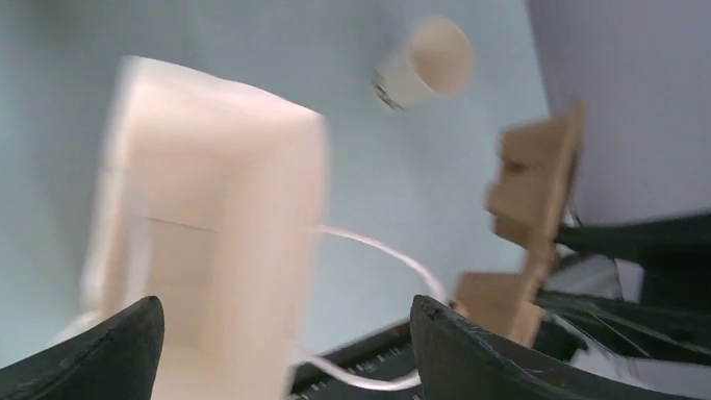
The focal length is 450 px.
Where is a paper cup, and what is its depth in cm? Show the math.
Location: (440, 75)
Edges: (402, 47), (449, 93)
Size in pixels = sqrt((449 - 402)^2 + (93 - 47)^2) = 66 px
True size ≈ 7.7 cm
Distance = focal length * true size / size in pixels = 450 * 7.7 / 66 = 52.5 cm
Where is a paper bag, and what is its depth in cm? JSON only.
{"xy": [210, 197], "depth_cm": 52.3}
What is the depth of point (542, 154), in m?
0.273
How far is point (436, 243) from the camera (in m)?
0.639
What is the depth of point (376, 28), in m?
0.604
